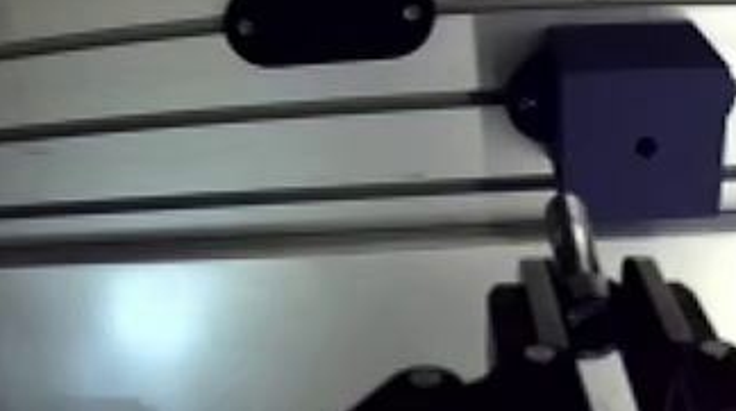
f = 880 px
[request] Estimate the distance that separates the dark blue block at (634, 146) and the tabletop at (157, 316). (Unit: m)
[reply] Roughly 0.296 metres in a straight line.
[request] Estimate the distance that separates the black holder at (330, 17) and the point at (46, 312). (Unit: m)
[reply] Roughly 0.264 metres in a straight line.
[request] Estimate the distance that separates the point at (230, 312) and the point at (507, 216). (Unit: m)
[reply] Roughly 0.170 metres in a straight line.
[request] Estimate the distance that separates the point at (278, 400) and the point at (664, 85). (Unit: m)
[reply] Roughly 0.310 metres in a straight line.
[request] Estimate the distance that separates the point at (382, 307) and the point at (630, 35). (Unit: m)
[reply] Roughly 0.207 metres in a straight line.
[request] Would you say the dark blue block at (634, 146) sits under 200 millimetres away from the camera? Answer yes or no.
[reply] No
